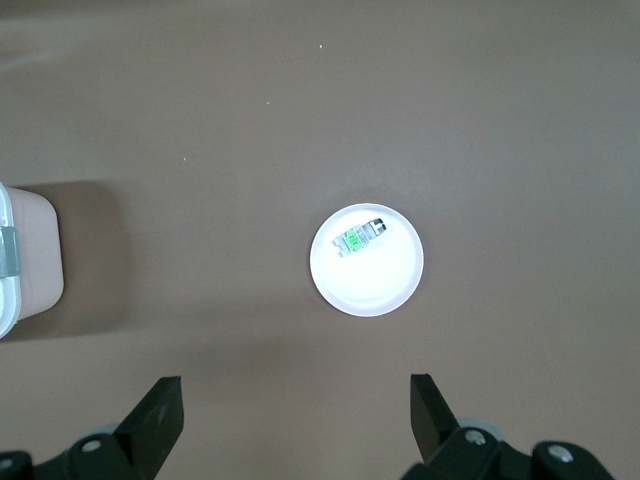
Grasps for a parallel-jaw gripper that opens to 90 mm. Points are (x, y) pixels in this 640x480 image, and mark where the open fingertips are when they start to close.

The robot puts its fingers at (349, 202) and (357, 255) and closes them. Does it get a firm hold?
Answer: Yes

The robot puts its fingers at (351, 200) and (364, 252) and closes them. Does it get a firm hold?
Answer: Yes

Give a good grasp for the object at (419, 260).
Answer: [[361, 200], [363, 253]]

